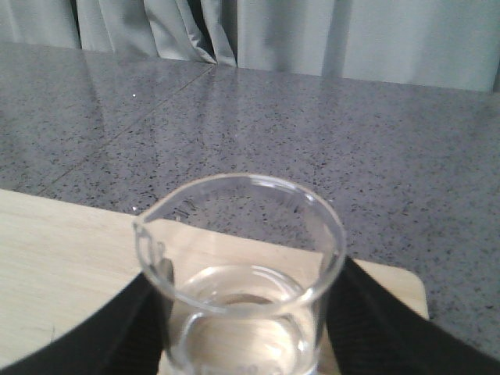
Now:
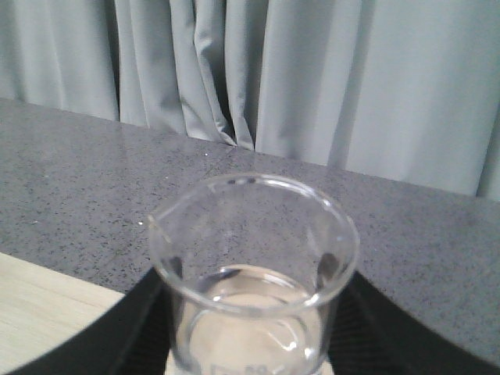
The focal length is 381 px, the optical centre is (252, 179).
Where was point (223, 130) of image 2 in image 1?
[198, 45]
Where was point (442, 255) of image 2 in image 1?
[463, 147]
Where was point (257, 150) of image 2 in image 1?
[240, 65]
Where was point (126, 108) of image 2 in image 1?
[86, 33]
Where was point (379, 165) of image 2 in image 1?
[380, 69]
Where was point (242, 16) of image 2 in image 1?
out of view
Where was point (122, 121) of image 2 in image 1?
[84, 48]
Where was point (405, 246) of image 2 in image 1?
[419, 141]
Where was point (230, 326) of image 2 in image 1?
moved
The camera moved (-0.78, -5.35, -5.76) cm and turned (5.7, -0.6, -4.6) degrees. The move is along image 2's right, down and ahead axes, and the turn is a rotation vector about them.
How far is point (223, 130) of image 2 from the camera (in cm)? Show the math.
In image 1: (198, 45)
Lens distortion: small
With the camera's turn undone = (198, 45) rotated by (-5.7, 0.6, 4.6) degrees = (213, 83)
Shift in y = 83 - 130 = -47 px
Pixels from centre = 83 - 179 = -96 px
Depth = (focal length * move down - pixels from centre * move ahead) / shift = (381 * (-5.35) - (-96) * (-5.76)) / (-47) = (-2038.35 - 552.96) / (-47) = -2591.31 / (-47) = 55.1 cm
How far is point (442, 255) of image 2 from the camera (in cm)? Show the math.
In image 1: (463, 147)
Lens distortion: small
With the camera's turn undone = (463, 147) rotated by (-5.7, 0.6, 4.6) degrees = (468, 202)
Shift in y = 202 - 255 = -53 px
Pixels from centre = 202 - 179 = 23 px
Depth = (focal length * move down - pixels from centre * move ahead) / shift = (381 * (-5.35) - 23 * (-5.76)) / (-53) = (-2038.35 - (-132.48)) / (-53) = -1905.87 / (-53) = 36.0 cm
